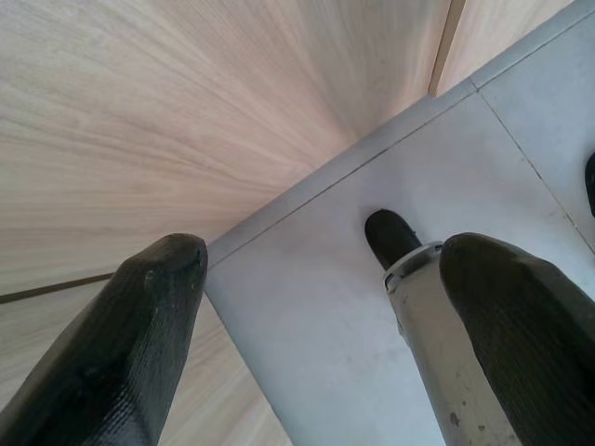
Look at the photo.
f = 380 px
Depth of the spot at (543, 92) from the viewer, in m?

0.564

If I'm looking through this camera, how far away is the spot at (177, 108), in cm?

23.5

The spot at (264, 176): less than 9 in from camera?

Nope

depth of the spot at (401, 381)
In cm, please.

63.4

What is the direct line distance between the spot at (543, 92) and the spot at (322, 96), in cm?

42.3

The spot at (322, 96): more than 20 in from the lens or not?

Nope

